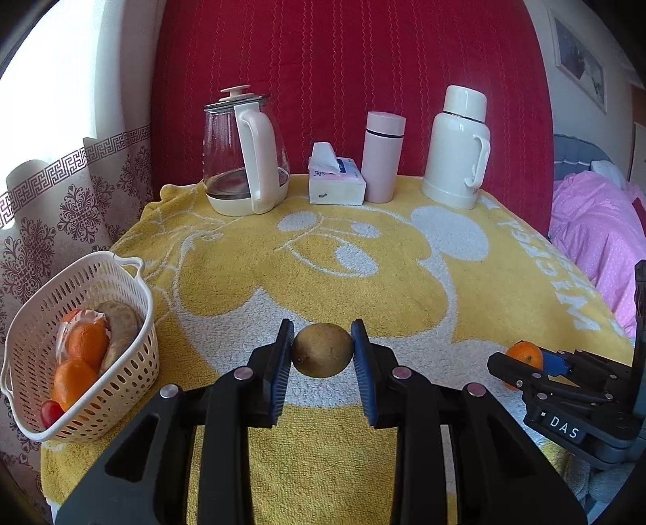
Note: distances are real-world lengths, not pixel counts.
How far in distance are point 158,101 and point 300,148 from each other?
0.572 m

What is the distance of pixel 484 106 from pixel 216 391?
543 millimetres

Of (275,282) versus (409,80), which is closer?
(275,282)

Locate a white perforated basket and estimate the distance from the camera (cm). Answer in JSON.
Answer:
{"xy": [133, 372], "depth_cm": 11.4}

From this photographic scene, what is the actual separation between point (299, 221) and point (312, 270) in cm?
11.3

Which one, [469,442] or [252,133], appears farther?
[252,133]

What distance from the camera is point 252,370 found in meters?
0.077

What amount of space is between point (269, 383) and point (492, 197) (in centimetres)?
65.1

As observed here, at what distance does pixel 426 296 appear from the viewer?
0.244m

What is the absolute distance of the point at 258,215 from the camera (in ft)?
1.255

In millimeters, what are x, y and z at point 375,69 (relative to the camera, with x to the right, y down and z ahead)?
(182, -645, 620)

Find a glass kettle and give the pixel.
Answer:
(242, 158)

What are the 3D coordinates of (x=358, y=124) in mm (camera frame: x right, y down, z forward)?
(123, -449, 701)

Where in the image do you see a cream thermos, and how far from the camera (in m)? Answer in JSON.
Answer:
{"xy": [458, 145], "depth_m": 0.366}

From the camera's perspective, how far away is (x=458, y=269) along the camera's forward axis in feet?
0.912

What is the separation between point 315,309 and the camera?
0.756ft

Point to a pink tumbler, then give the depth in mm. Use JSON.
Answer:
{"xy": [382, 158], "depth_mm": 374}

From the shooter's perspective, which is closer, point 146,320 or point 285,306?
point 146,320

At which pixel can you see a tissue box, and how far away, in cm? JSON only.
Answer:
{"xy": [335, 182], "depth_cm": 38.7}

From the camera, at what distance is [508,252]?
31.1 centimetres

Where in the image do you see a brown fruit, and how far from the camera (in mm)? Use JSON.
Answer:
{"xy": [121, 319], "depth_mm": 145}

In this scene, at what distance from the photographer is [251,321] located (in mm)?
216

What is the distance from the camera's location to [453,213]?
0.397 metres
